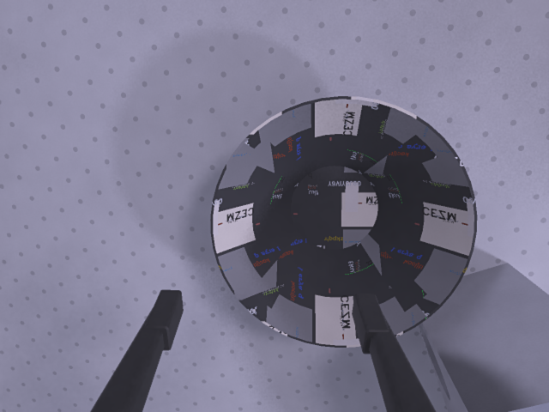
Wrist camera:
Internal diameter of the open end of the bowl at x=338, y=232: 14.7 centimeters
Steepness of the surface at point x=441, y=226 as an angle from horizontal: 52 deg
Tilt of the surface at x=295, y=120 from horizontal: 53 deg
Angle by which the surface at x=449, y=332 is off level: 90 deg
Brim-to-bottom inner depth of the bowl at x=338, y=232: 5.4 centimeters
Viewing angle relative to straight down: 16 deg
